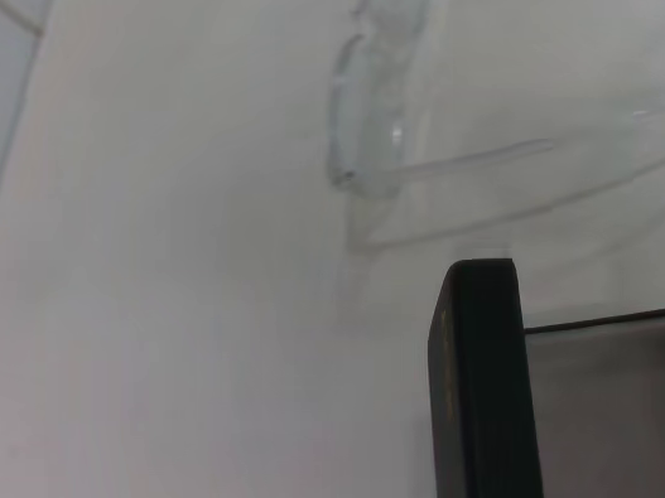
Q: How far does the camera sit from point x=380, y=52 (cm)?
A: 38.2cm
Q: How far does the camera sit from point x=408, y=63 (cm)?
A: 37.1cm
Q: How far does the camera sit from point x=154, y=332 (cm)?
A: 39.8cm
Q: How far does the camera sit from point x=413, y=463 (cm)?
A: 31.0cm
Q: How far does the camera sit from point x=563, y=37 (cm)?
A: 33.6cm
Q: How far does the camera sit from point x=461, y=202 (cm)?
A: 33.5cm
